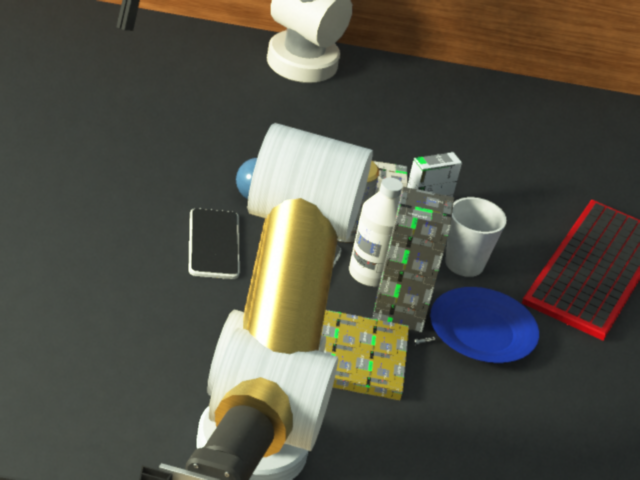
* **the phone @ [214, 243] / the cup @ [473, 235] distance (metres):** 0.38
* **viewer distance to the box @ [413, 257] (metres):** 2.03
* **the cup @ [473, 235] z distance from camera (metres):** 2.16
